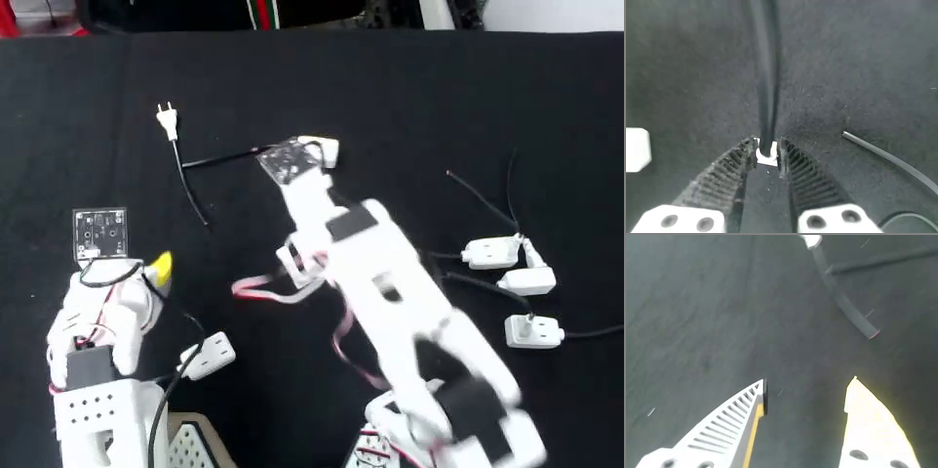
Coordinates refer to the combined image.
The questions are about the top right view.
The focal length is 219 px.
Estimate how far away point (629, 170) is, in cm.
16.1
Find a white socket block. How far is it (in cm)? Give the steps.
Position in the image: (635, 149)
Opposite edges: (638, 127), (638, 171)
Apparent size = 171 − 127 = 44 px
Actual size ≈ 3.4 cm
Distance from the camera = focal length × actual size ÷ apparent size = 219 × 3.4 ÷ 44 = 16.9 cm
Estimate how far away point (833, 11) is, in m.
0.157
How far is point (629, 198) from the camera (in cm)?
18.5
